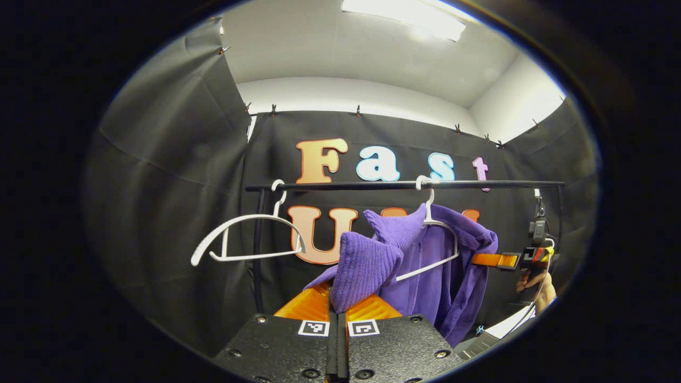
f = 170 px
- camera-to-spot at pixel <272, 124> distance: 0.974 meters
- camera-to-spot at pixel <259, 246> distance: 0.319 meters
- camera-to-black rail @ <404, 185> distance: 0.294 meters
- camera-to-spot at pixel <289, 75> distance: 1.972 meters
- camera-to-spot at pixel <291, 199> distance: 0.775 meters
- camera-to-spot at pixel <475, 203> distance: 0.749 meters
